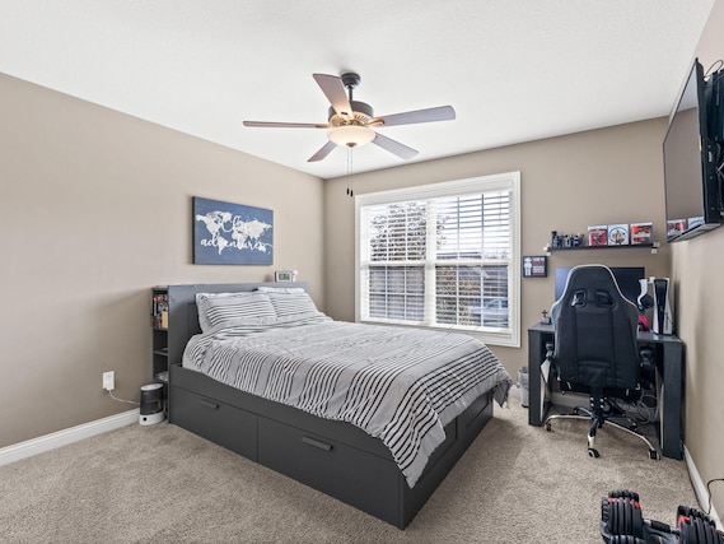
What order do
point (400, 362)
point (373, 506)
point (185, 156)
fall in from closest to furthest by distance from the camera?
point (373, 506) < point (400, 362) < point (185, 156)

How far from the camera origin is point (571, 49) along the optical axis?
2.22 meters

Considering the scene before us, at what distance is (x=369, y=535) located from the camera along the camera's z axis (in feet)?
5.80

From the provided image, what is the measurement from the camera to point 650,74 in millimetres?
2492

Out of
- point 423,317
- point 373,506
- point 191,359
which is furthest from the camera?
point 423,317

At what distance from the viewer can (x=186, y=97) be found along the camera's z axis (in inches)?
112

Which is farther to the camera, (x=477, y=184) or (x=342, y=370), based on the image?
(x=477, y=184)

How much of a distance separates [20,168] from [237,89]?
1.56 metres

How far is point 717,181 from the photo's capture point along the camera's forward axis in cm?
160

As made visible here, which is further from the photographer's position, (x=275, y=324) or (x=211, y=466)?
(x=275, y=324)

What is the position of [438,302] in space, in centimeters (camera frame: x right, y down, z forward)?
(89, 36, 440)

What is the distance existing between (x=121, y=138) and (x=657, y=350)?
14.9 ft

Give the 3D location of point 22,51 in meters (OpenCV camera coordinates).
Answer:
(-2.03, -1.31, 2.26)

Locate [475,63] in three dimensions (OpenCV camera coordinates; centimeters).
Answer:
(72, -132, 238)

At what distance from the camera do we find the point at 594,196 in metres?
3.40

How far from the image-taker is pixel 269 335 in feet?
10.2

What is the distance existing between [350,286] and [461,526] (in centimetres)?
342

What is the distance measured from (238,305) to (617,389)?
120 inches

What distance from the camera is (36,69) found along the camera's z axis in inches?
97.0

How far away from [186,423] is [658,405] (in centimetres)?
362

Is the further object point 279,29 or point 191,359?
point 191,359

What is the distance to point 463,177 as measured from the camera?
413 centimetres

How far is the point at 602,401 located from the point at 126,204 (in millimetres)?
4078
